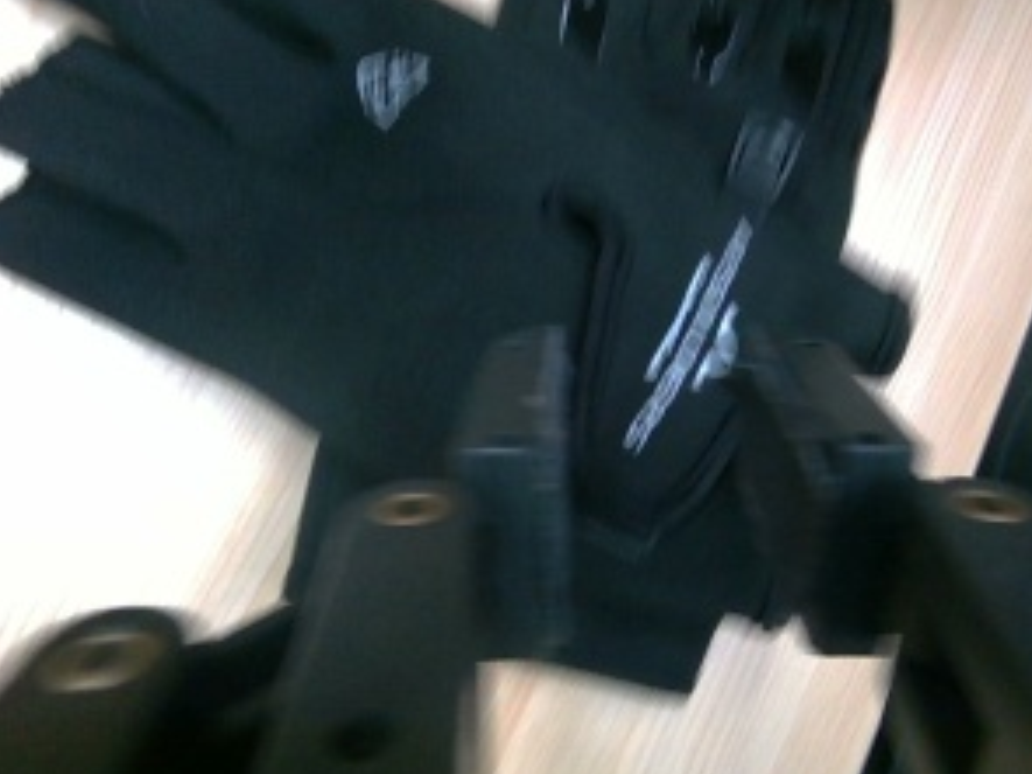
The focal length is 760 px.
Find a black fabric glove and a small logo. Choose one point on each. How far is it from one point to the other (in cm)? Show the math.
Black fabric glove: pixel (753, 61), depth ≈ 18.0 cm
Small logo: pixel (386, 71), depth ≈ 16.0 cm
Offset across the image ≈ 8.2 cm
Depth offset = 18.0 - 16.0 = 2.0 cm
Straight-line distance = √(offset across the image² + depth offset²) = √(8.2² + 2.0²) = 8.4 cm
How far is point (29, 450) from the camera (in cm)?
15.4
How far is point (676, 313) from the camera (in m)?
0.15
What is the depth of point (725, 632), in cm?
18.2
